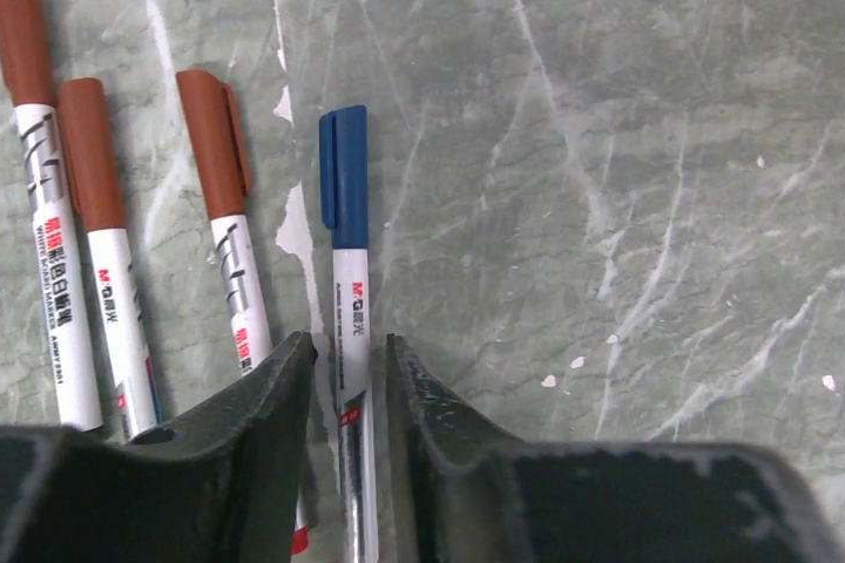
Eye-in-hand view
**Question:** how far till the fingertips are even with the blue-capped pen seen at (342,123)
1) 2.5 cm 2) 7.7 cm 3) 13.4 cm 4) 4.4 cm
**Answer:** 4)

